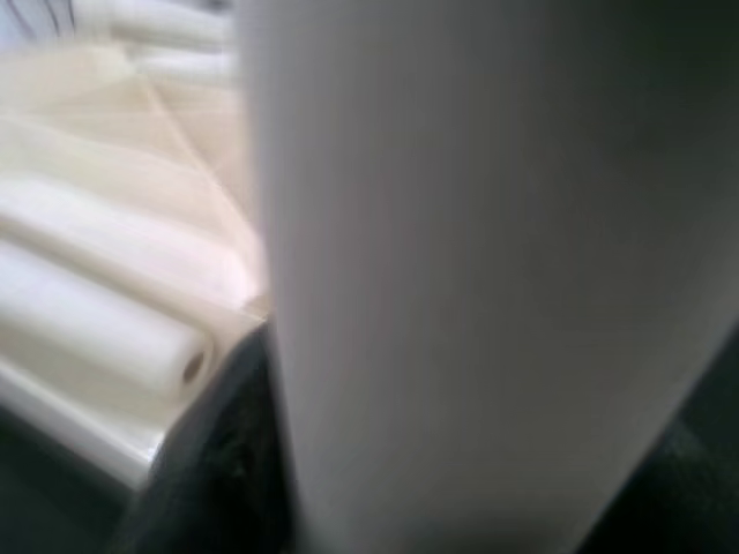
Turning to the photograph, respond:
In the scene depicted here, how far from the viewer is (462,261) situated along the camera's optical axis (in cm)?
4.6

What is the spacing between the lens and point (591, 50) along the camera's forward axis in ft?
0.123

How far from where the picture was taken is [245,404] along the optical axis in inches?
2.31

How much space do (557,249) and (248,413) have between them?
4.1cm

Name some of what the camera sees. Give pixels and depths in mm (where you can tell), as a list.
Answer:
- loose leg (98,317)
- tabletop (94,150)
- upright leg (485,277): 46 mm

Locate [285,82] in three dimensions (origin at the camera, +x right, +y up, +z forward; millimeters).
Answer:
(-8, 18, 45)

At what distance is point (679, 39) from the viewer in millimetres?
36

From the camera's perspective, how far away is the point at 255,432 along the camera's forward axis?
0.058m

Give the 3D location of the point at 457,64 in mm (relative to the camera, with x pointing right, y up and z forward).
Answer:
(8, 18, 39)

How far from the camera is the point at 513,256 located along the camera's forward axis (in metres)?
0.045

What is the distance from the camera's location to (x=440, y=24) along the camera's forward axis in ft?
0.125

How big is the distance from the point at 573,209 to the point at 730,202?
1.5 cm

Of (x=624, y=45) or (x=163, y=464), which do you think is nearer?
(x=624, y=45)

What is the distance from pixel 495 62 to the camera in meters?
0.039

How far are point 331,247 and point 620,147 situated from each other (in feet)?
0.095
